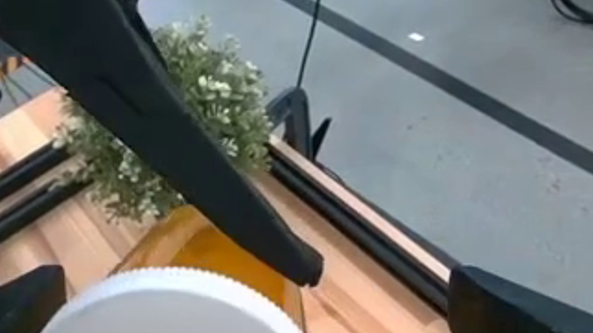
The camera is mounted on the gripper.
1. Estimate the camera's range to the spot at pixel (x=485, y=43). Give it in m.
2.070 m
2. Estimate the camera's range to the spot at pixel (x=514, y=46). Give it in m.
2.052 m
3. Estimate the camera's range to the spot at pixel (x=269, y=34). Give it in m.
2.186 m
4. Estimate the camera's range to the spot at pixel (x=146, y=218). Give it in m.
0.607 m
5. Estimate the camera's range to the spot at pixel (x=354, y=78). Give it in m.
2.012 m
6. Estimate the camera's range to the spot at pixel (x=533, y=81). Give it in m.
1.938 m
